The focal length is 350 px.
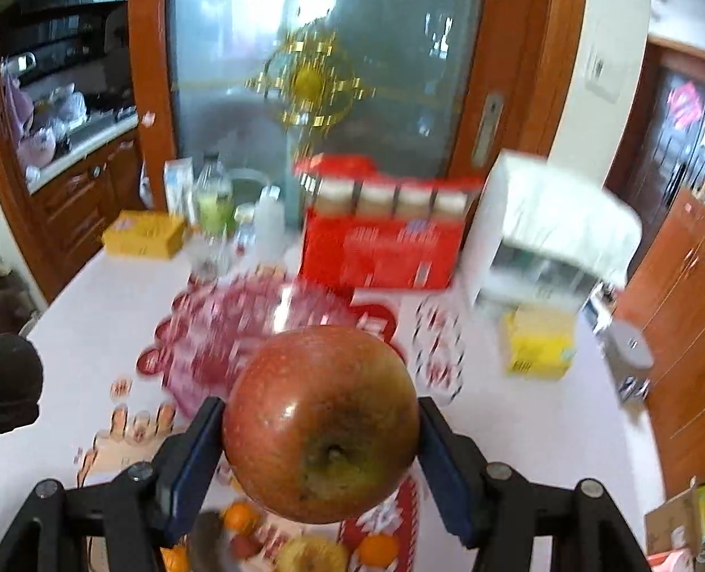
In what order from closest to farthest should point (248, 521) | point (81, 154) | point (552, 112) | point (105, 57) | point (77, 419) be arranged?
1. point (248, 521)
2. point (77, 419)
3. point (552, 112)
4. point (81, 154)
5. point (105, 57)

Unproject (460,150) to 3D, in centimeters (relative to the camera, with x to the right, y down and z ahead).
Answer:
(21.6, -26.7, 61.8)

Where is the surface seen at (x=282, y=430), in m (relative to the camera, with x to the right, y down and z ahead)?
(-0.018, 0.037, 0.082)

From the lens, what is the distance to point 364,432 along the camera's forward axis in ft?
0.287

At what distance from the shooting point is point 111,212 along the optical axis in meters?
1.435

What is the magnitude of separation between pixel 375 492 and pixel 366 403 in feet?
0.096

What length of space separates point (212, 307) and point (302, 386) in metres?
0.452

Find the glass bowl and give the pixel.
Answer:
(227,330)

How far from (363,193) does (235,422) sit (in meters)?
0.487

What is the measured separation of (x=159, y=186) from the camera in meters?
0.706

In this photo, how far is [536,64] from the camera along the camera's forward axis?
46.2cm

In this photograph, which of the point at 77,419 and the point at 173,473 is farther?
the point at 77,419

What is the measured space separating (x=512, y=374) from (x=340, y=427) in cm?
53.9

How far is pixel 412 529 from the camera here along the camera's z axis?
335mm

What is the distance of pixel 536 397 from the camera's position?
50.2 centimetres

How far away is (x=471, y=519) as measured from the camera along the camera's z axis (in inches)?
2.37

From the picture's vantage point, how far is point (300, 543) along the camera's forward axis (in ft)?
0.887

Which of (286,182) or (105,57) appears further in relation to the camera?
(105,57)

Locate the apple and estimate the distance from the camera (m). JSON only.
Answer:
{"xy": [320, 425], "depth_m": 0.084}
